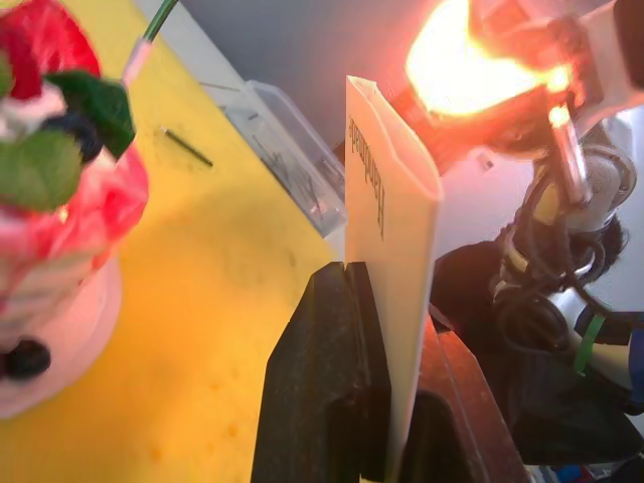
Checking: how far is the point at 25,435 from my camera right now?
Answer: 12.8 cm
What's the distance to the point at 101,251 from the camera position?
Answer: 12.6 cm
Work out which of the point at 245,422 and the point at 208,144 is closer to the camera.
Answer: The point at 245,422
Measure the point at 101,251 to the point at 245,422, straight line.
Answer: 11.8 cm
What depth does the camera see the point at 625,330 at?
Answer: 29.8 cm
What's the depth to the point at 467,370?
Answer: 6.4 cm
Please verify whether the lens is less than 19 cm from the point at 312,283. True or false?
Answer: True
